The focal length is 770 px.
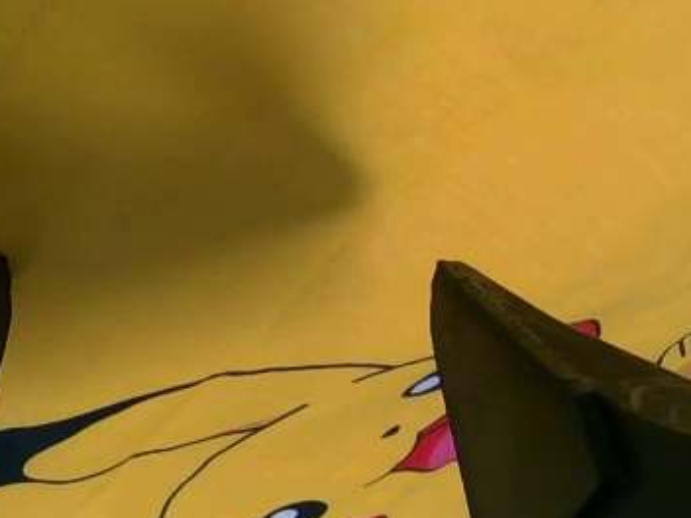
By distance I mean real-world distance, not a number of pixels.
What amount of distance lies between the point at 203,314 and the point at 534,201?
8.7cm

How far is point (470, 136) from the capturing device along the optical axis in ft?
0.559

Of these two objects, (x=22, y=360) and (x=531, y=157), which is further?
(x=531, y=157)

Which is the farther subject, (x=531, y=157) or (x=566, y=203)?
(x=566, y=203)

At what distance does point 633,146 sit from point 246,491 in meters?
0.152

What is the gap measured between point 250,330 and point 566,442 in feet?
0.348

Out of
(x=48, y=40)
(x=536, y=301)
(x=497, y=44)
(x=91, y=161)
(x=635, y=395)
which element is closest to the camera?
(x=635, y=395)

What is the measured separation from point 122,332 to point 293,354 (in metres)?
0.051

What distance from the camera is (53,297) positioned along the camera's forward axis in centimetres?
15.0

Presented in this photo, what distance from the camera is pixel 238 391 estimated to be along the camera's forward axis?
199 millimetres

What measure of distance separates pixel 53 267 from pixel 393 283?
8.7cm

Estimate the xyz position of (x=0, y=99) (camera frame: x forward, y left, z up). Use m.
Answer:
(0.113, 0.054, 0.025)

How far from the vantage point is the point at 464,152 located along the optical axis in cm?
17.3

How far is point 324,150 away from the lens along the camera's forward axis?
0.154 m

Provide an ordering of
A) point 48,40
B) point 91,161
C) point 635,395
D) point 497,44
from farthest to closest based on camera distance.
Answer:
point 497,44 → point 91,161 → point 48,40 → point 635,395

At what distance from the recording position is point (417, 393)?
9.78 inches

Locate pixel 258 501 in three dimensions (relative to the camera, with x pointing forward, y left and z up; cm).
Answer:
(25.7, 2.9, -7.9)

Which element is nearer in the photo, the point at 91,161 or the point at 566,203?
the point at 91,161

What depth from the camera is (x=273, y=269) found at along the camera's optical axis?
0.571 ft

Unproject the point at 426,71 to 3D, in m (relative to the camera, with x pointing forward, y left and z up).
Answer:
(0.150, -0.016, 0.036)

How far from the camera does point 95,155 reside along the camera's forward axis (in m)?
0.129

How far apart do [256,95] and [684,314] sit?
206 millimetres

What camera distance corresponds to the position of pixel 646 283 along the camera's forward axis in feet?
0.838
